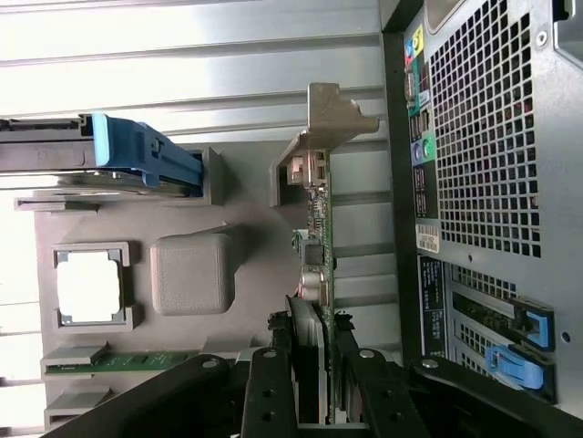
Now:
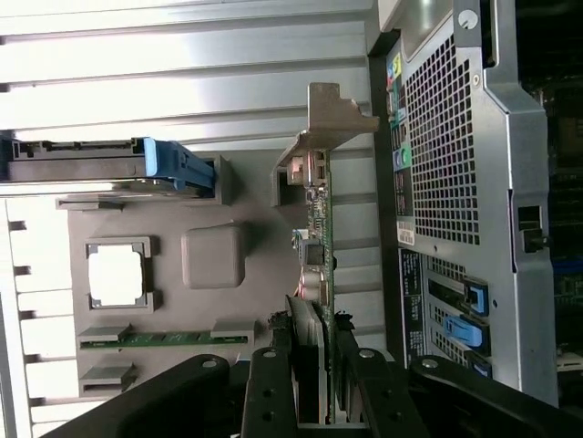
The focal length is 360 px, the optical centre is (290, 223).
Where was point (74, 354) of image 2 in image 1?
[41, 379]
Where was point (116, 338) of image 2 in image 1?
[88, 360]
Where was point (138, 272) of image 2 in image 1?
[115, 283]
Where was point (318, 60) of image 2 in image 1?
[324, 38]
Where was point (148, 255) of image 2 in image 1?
[126, 263]
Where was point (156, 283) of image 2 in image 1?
[136, 295]
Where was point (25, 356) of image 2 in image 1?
out of view
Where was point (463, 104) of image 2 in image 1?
[518, 74]
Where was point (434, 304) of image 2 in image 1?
[460, 321]
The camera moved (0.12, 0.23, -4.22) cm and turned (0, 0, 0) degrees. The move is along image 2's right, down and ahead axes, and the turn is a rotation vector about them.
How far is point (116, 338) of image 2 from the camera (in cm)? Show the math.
Same point in image 1: (88, 360)
Lens distortion: small
Without the rotation = (88, 360) rotated by (0, 0, 0) degrees = (88, 360)
Disparity in x = 88 - 116 = -28 px
Pixels from centre = 88 - 290 = -202 px
Depth = (focal length * move right - pixels from centre * move ahead) / disparity = (360 * 0.12 - (-202) * (-4.22)) / (-28) = (43.2 - 852.44) / (-28) = -809.24 / (-28) = 28.9 cm
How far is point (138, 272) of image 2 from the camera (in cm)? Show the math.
Same point in image 1: (115, 283)
Lens distortion: small
Without the rotation = (115, 283) rotated by (0, 0, 0) degrees = (115, 283)
Disparity in x = 115 - 138 = -23 px
Pixels from centre = 115 - 290 = -175 px
Depth = (focal length * move right - pixels from centre * move ahead) / disparity = (360 * 0.12 - (-175) * (-4.22)) / (-23) = (43.2 - 738.5) / (-23) = -695.3 / (-23) = 30.2 cm
